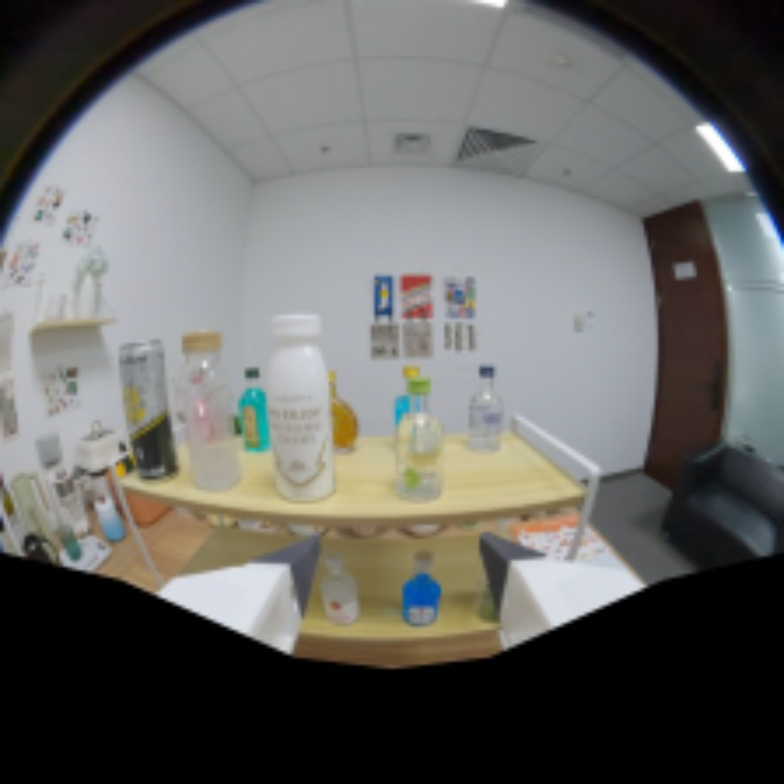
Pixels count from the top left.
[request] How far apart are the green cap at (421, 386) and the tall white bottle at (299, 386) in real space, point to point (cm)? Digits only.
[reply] 9.2
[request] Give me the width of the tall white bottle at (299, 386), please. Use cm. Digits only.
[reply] 5.0
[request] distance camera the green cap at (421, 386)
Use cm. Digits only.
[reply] 23.2
